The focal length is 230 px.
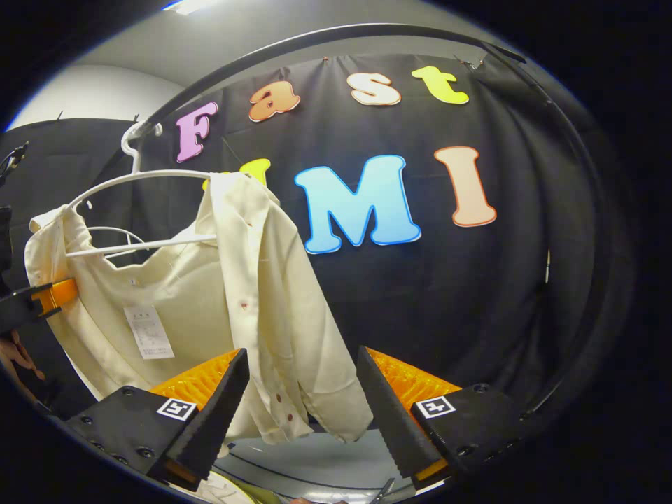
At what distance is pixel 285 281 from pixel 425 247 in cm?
52.3

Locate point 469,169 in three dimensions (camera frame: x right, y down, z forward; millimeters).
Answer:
(455, -308, 599)

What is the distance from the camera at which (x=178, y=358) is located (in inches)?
8.82

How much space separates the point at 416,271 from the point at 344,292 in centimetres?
24.4

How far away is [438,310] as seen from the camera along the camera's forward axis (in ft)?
2.24

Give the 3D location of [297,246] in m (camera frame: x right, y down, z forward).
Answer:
(-0.047, -0.007, 0.271)

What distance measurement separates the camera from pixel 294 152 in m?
0.68

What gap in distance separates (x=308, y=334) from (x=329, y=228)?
45.4 centimetres

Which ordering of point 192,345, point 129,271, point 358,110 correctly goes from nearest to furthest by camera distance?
1. point 129,271
2. point 192,345
3. point 358,110

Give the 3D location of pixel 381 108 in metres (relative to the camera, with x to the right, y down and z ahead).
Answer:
(0.181, -0.565, 0.622)

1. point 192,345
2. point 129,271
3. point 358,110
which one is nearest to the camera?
point 129,271

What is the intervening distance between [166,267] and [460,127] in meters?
0.93

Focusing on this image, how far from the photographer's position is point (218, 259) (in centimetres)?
23.1

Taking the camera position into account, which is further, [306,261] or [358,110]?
[358,110]

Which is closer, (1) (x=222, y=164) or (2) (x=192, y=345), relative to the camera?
(2) (x=192, y=345)

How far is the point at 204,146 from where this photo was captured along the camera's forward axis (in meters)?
0.72

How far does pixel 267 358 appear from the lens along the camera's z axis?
0.785 feet

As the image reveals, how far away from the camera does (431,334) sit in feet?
2.30

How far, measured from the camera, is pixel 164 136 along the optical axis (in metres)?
0.72

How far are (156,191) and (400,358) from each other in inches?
51.24

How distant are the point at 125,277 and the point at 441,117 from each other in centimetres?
96.8

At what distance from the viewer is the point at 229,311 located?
0.18 meters

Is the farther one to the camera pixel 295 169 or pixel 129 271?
pixel 295 169
